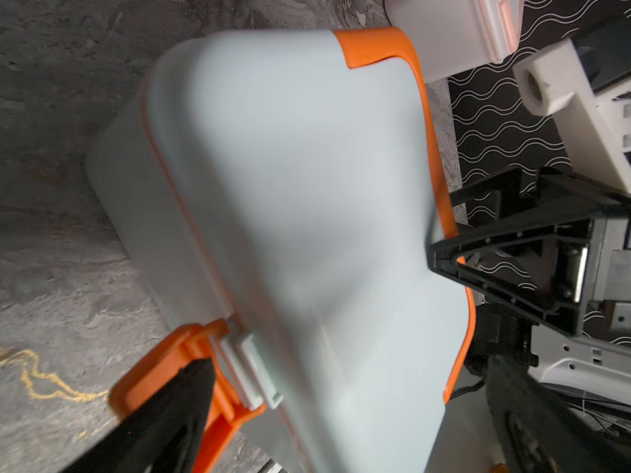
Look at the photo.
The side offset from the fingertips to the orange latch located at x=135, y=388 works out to 64 mm to the left.
